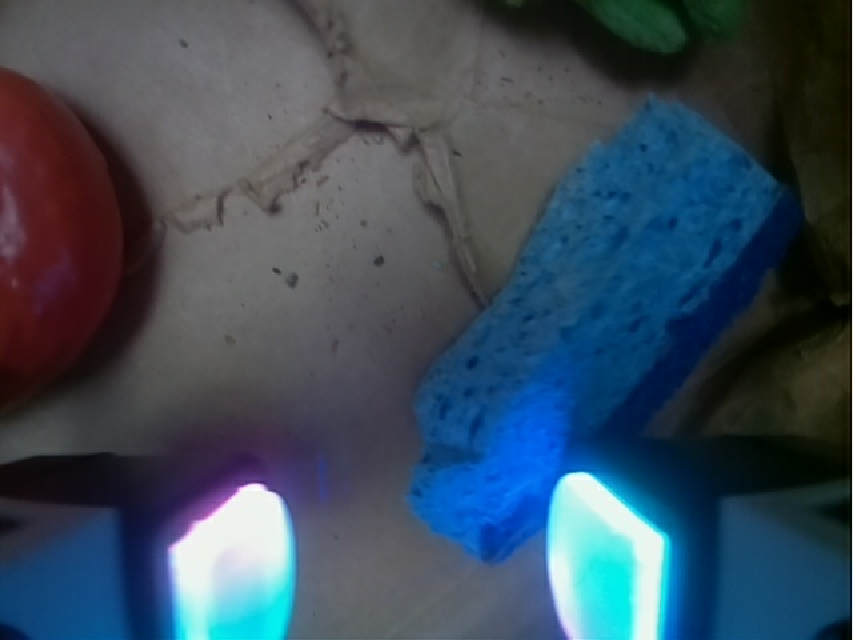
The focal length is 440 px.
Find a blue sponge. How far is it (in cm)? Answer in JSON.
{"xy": [659, 239], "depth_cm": 7.3}
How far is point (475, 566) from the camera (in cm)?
9.3
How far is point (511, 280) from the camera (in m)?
0.082
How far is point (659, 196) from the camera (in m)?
0.074
